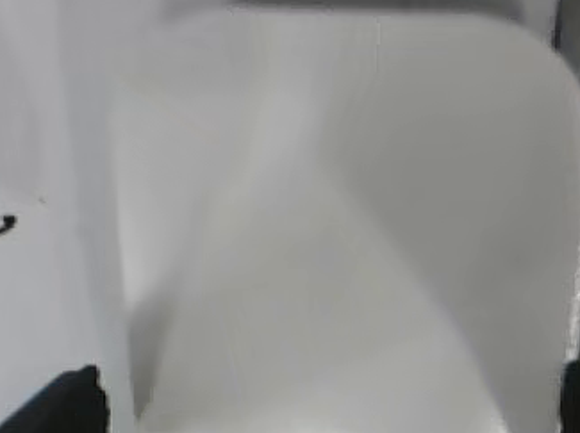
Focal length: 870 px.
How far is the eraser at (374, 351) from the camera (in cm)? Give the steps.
Actual size ≈ 6.3 cm
Opposite edges: (134, 351), (566, 351)
Size in pixels = 566 − 134 = 432 px
Depth = focal length × actual size ÷ size in pixels = 870 × 6.3 ÷ 432 = 12.7 cm
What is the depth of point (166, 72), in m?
0.114
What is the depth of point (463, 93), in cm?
11.2
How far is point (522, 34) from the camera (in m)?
0.109
